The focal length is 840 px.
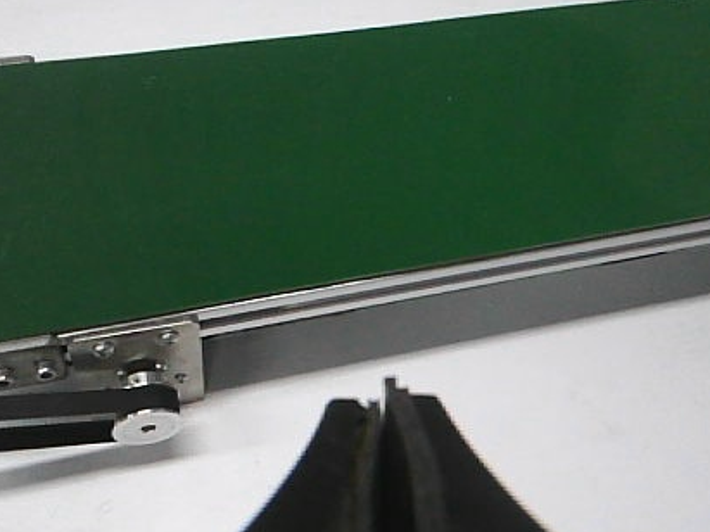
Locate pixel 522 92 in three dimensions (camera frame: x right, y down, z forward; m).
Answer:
(0.084, -0.087, 0.421)

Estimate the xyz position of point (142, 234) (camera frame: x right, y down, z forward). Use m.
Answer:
(-0.088, -0.013, 0.356)

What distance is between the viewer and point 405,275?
1.170ft

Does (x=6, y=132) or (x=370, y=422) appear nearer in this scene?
(x=370, y=422)

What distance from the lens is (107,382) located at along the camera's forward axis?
1.144ft

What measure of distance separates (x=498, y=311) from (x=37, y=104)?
241 mm

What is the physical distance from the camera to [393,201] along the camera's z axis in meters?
0.376

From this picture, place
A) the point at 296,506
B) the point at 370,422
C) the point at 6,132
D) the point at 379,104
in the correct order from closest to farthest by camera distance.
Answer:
the point at 296,506
the point at 370,422
the point at 6,132
the point at 379,104

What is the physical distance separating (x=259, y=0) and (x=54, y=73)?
18.6 centimetres

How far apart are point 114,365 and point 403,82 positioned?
194 millimetres

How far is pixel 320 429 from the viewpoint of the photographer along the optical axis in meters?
0.111

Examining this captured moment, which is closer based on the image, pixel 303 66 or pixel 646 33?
pixel 303 66

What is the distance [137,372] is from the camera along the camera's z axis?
1.136ft

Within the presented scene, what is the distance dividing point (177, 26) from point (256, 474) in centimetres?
29.4

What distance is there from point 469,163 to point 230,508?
186 millimetres

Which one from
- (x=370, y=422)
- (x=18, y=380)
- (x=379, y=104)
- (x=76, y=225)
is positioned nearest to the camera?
(x=370, y=422)

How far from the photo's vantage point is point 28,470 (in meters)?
0.366

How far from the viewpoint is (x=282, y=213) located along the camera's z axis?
368 mm

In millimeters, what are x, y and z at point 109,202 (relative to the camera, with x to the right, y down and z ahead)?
(-104, -27, 364)

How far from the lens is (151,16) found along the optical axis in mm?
533

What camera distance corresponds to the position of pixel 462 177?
38.7cm

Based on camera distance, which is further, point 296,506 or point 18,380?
point 18,380

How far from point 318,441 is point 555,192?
29.9cm
